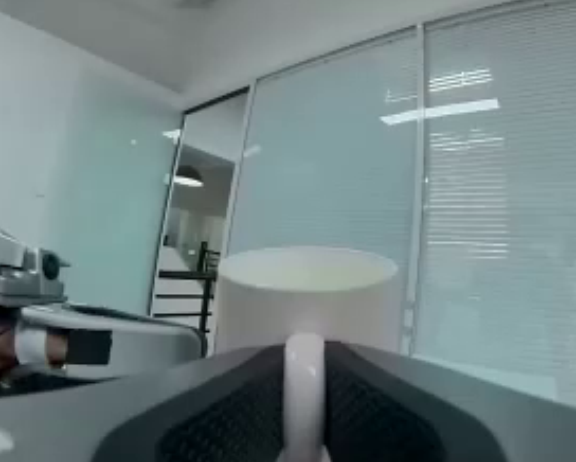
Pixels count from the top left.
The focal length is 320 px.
The point at [92, 94] is how far from the camera? (in meters) A rough figure will do. Roughly 2.4 metres
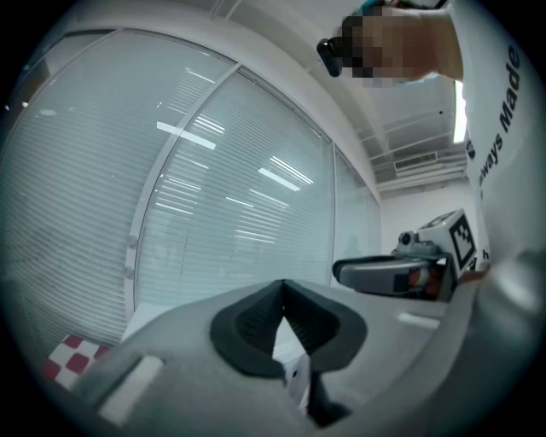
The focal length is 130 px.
The point at [166, 185] is how far from the camera? (in meters) A rough figure will do. Roughly 0.4 metres
